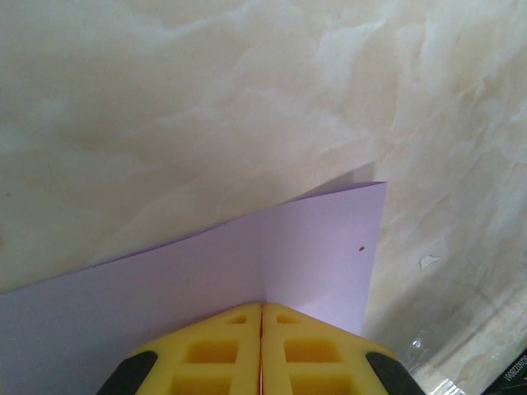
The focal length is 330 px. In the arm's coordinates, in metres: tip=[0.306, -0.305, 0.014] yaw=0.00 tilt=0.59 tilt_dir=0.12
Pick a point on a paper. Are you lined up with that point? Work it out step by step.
Paper: pixel (300, 254)
Going straight down, the gripper lands at: (260, 317)
Error right in the picture ≈ 0.013 m
Error up in the picture ≈ 0.017 m
Picture right, in the arm's axes = (cos(yaw), sin(yaw)) = (cos(0.00), sin(0.00)) = (1.000, 0.000)
Picture up, in the arm's axes = (-sin(yaw), cos(yaw)) = (0.000, 1.000)
Move = error right · picture right + error up · picture up = 0.013 · (1.000, 0.000) + 0.017 · (0.000, 1.000) = (0.013, 0.017) m
New position = tip + move = (0.306, -0.305) + (0.013, 0.017) = (0.319, -0.288) m
Length of the move = √(0.013² + 0.017²) = 0.021 m
Lined up (within 0.02 m)? 0.021 ≥ 0.02, so no
